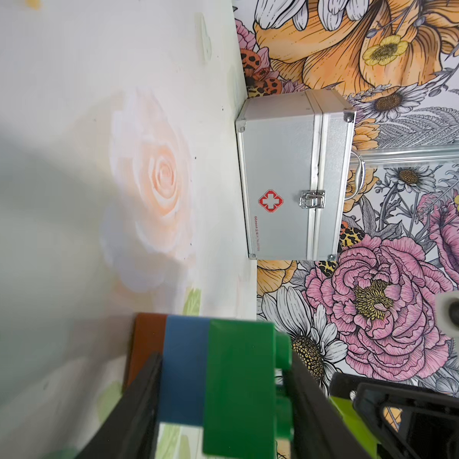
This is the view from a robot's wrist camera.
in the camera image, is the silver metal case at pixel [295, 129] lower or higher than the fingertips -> higher
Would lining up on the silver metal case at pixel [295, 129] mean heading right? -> yes
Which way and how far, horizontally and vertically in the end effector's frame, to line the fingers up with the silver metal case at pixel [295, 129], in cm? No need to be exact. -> right: 10 cm; up: 3 cm
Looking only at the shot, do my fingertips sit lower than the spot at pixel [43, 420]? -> no
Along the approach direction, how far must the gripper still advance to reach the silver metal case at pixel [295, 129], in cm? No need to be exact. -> 32 cm
